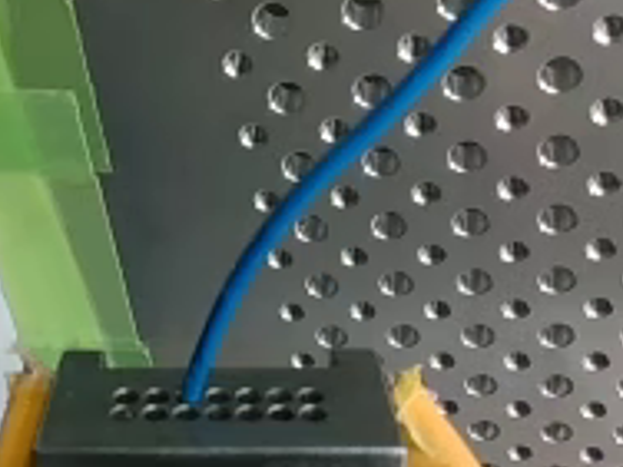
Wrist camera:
Can you tell how far pixel (x=432, y=210) is from the camera? No need to be exact.
That's 0.26 m.

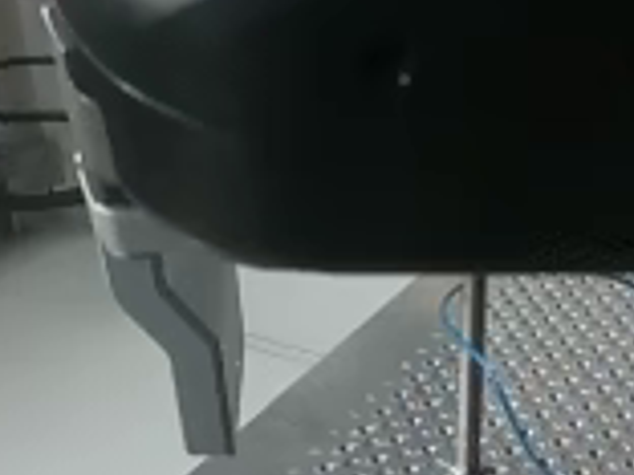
Can you tell how far pixel (x=497, y=363) is from the camera? No need to be exact.
That's 0.73 m.

